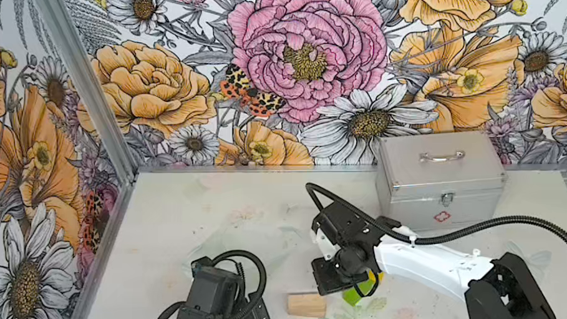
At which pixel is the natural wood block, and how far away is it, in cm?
(296, 304), 94.9 cm
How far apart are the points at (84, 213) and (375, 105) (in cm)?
71.1
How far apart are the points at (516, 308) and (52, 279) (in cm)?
87.3
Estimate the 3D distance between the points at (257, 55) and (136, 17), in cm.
24.9
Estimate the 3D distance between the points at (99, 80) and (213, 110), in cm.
25.5
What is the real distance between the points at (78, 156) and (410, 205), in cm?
74.1
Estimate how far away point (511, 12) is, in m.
0.96
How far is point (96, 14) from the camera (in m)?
0.96
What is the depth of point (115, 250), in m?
1.08
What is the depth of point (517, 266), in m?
0.59
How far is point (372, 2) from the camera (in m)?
0.95
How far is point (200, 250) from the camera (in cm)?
108.0
